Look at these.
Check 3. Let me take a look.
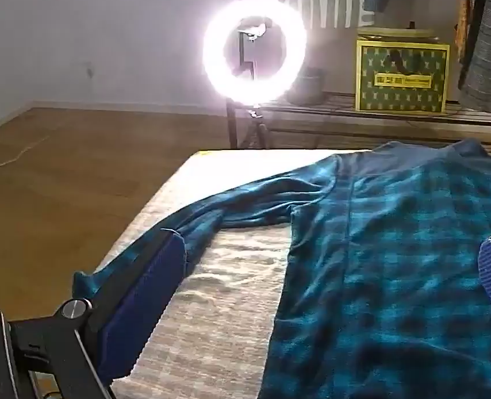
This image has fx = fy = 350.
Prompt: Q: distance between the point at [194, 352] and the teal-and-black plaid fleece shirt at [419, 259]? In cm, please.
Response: roughly 32.6 cm

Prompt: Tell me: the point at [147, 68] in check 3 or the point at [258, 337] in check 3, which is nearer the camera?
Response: the point at [258, 337] in check 3

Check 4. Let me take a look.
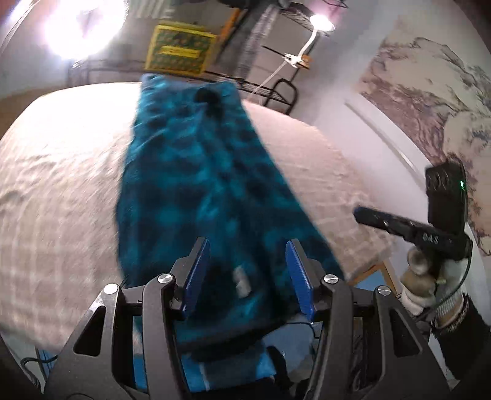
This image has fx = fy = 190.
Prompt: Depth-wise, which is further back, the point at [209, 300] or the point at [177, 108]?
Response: the point at [177, 108]

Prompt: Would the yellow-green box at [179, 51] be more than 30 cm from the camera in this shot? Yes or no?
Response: yes

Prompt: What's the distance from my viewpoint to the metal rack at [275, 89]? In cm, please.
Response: roughly 146.1 cm

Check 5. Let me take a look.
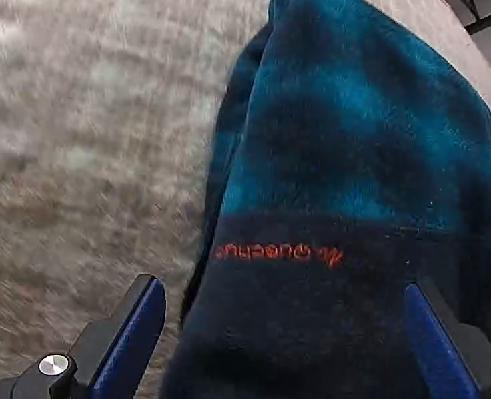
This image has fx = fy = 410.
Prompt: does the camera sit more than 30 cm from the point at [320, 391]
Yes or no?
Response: no

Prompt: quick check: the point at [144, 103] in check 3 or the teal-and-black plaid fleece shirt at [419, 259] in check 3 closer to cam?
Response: the teal-and-black plaid fleece shirt at [419, 259] in check 3

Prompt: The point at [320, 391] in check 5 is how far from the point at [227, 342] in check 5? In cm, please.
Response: roughly 4.2 cm

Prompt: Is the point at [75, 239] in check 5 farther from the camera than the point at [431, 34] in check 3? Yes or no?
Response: no

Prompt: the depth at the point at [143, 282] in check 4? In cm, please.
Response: roughly 14.4 cm

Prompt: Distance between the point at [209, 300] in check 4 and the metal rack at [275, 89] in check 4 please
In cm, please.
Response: roughly 168.1 cm

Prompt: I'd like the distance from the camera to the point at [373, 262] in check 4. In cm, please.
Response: roughly 36.5 cm

